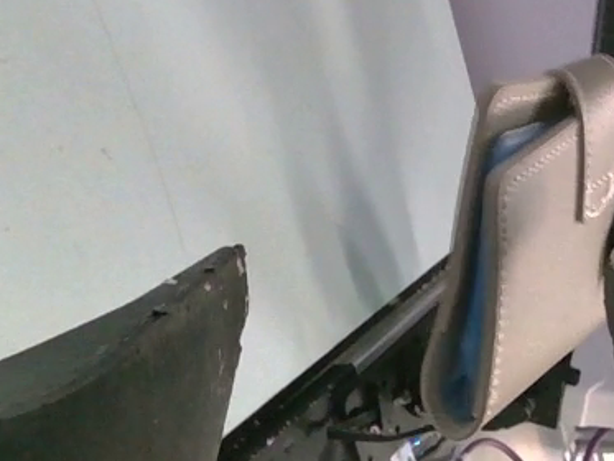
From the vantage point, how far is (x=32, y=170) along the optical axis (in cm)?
38.3

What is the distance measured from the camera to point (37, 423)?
0.257ft

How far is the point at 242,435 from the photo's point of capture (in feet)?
1.56

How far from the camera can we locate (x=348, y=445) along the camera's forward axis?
53.5 centimetres

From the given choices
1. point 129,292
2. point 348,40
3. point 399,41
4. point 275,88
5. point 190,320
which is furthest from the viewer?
point 399,41

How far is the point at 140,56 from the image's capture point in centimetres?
43.6

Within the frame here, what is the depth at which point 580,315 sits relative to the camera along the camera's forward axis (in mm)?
189

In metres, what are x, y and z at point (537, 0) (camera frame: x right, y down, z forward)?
(0.249, -0.249, 0.725)

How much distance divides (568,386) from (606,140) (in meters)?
0.37

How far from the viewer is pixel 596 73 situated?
0.16 metres

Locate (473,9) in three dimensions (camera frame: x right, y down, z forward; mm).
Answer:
(185, -248, 759)

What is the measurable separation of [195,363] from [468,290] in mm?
63

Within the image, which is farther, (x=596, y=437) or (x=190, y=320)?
(x=596, y=437)

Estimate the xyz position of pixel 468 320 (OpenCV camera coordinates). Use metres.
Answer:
(0.037, 0.021, 0.160)

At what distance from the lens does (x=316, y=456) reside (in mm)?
512

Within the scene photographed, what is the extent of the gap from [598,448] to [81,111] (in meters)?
0.72

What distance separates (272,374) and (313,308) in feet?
0.20

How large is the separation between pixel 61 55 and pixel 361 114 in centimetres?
26.4

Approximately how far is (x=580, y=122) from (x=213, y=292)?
90 mm

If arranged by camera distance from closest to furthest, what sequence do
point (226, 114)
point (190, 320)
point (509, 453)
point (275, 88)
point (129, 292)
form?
1. point (190, 320)
2. point (129, 292)
3. point (226, 114)
4. point (275, 88)
5. point (509, 453)

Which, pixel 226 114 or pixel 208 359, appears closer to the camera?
pixel 208 359

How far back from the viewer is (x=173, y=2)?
45.8 cm
